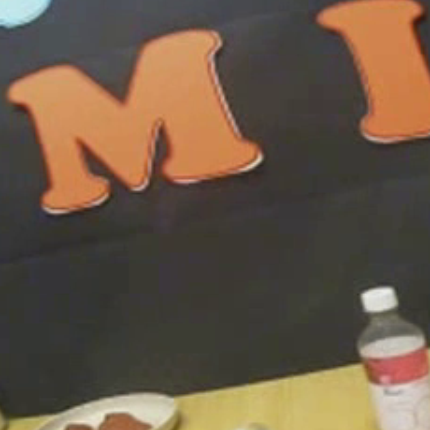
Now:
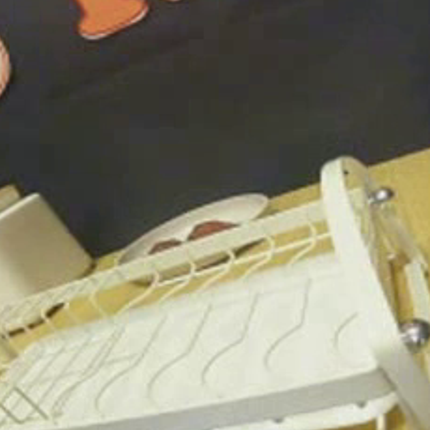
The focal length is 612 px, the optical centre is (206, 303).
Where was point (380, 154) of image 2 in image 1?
[284, 369]
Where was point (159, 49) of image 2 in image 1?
[110, 235]
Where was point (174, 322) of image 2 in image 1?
out of view
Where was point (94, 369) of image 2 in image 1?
out of view
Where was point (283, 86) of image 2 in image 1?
[213, 291]
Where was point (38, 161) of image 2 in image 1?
out of view
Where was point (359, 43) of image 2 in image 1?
[290, 262]
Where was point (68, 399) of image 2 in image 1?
out of view
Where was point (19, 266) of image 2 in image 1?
out of view
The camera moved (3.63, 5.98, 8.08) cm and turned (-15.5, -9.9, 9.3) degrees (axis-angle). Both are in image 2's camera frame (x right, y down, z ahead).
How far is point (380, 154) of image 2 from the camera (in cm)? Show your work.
In image 1: (284, 369)
Lens distortion: too large to triangulate
Depth ≈ 78.0 cm
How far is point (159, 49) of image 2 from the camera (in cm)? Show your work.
In image 1: (110, 235)
Lens distortion: too large to triangulate
Depth ≈ 77.5 cm
